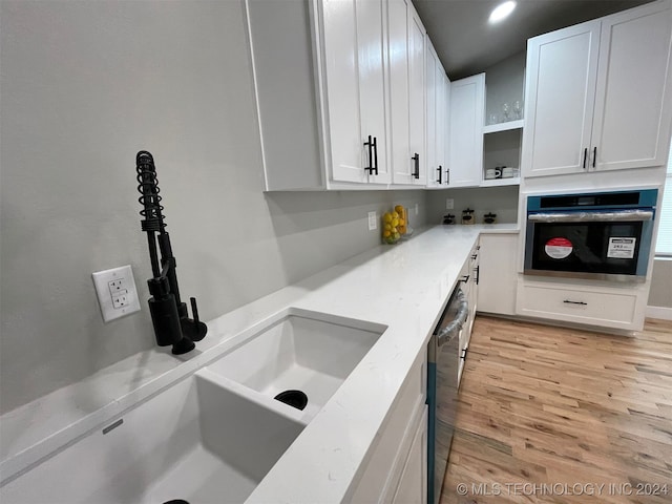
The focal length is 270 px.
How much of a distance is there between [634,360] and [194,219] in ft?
9.70

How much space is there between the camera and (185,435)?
654 mm

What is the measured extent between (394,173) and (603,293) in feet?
7.02

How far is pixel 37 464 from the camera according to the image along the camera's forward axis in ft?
1.49

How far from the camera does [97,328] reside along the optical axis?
0.62 meters

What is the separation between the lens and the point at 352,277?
1.28 m

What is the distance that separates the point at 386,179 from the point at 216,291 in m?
0.95

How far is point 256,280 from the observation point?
3.40 feet

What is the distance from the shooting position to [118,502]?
1.74 ft

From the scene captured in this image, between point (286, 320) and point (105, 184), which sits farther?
point (286, 320)

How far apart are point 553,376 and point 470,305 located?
2.20 ft

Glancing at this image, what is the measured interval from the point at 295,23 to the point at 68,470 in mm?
1252

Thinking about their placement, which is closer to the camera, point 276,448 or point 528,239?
point 276,448

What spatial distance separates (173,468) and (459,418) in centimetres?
149

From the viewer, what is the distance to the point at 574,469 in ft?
4.04

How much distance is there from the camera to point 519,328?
8.27 feet

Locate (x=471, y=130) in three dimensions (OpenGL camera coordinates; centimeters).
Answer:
(139, 124, -276)

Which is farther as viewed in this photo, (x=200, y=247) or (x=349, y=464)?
(x=200, y=247)

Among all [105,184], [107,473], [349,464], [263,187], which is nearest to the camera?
[349,464]

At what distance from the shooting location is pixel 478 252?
247 centimetres

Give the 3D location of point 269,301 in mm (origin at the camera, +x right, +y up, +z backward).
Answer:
(-253, -189, -1025)

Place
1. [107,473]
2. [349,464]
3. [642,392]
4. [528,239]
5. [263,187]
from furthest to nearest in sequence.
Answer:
[528,239]
[642,392]
[263,187]
[107,473]
[349,464]

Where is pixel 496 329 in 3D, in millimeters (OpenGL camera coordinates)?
(1499, -722, -2531)
